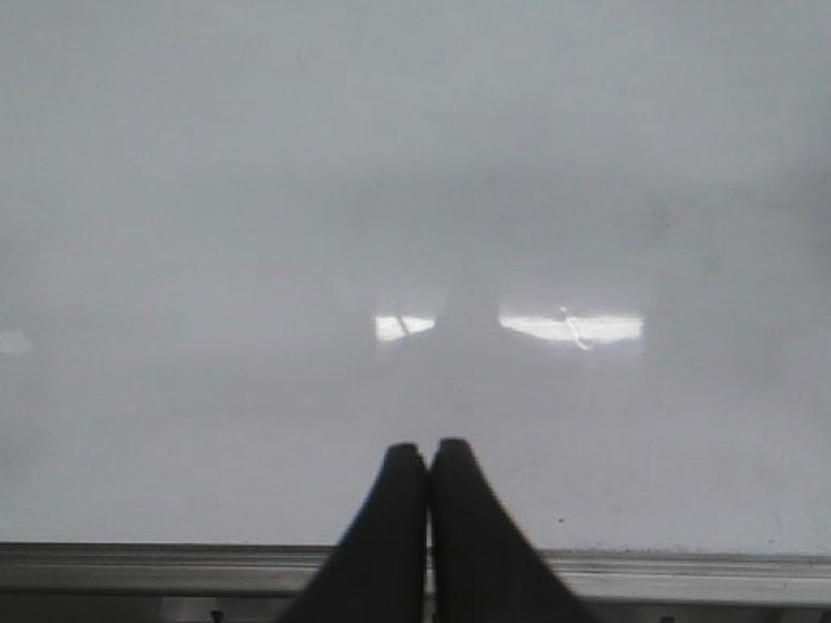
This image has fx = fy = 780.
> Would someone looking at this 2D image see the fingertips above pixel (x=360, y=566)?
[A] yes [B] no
A
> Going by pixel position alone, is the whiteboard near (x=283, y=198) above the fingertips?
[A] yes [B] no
A
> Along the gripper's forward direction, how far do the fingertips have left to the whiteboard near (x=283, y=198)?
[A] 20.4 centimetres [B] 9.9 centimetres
A
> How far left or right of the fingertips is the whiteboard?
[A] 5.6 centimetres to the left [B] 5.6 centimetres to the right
A
